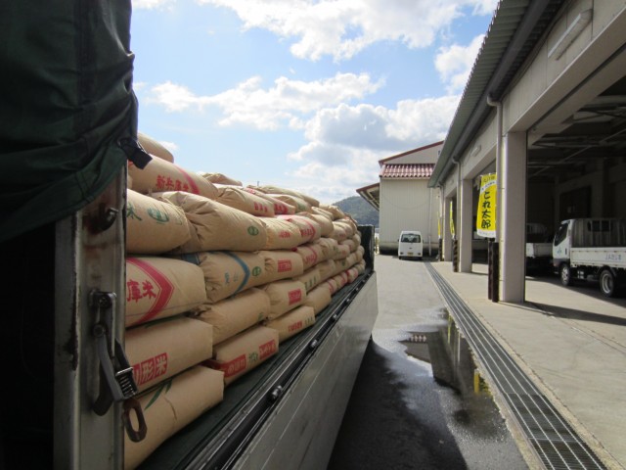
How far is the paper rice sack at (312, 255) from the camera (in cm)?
364.9
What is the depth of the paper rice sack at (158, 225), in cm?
171.0
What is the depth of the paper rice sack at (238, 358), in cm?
217.4
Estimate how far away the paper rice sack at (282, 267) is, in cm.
289.7
